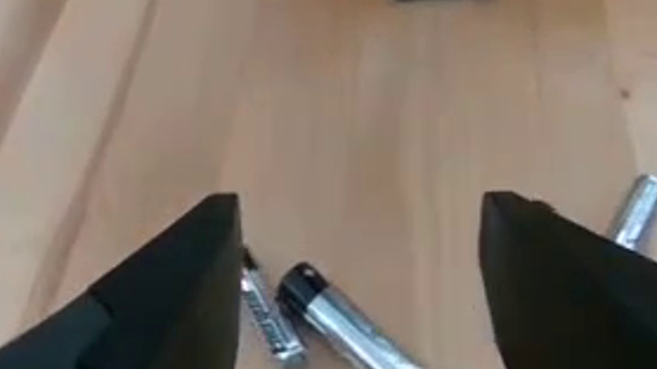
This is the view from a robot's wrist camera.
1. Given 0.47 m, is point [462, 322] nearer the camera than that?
Yes.
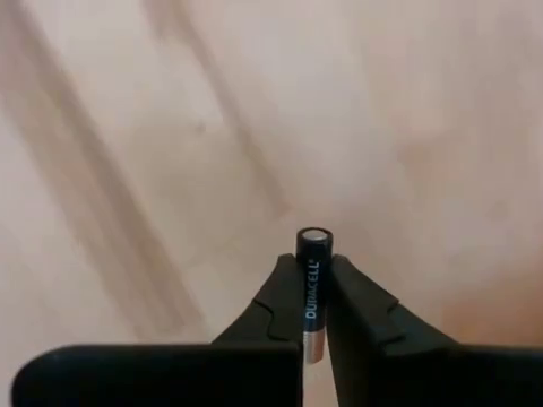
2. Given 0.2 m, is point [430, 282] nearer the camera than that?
Yes.
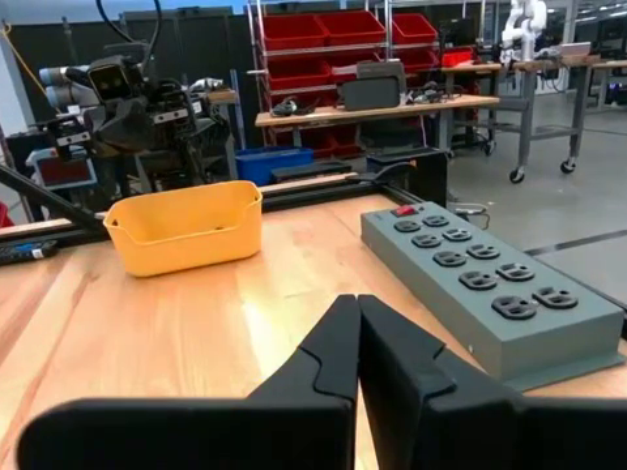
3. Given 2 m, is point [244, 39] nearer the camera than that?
No.
